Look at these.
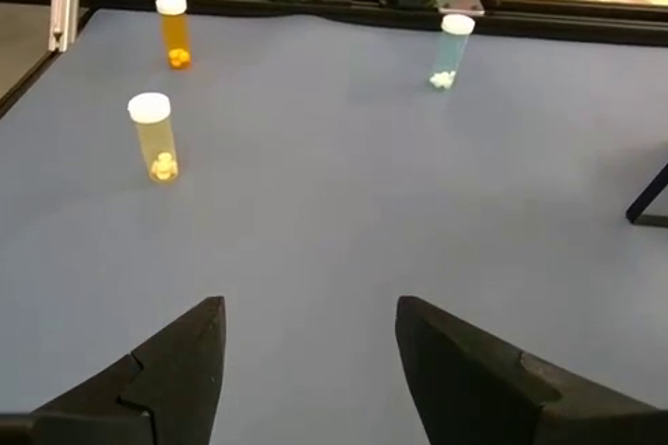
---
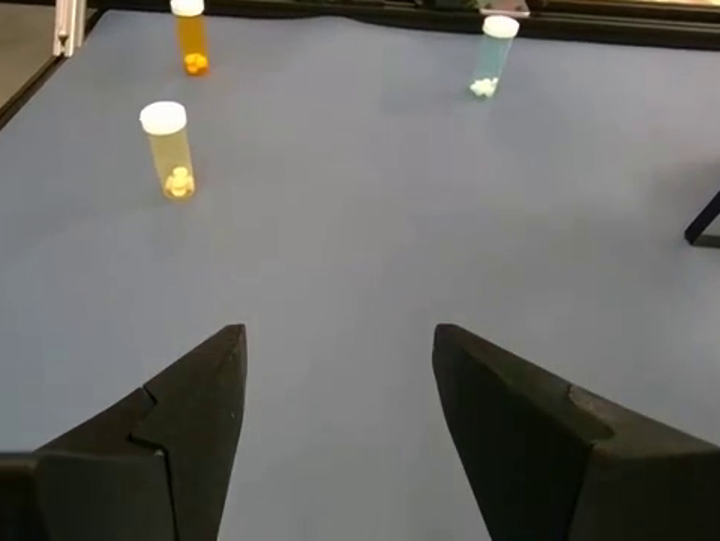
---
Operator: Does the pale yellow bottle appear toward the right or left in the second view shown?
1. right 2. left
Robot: 2. left
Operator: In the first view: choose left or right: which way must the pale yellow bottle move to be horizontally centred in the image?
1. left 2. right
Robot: 2. right
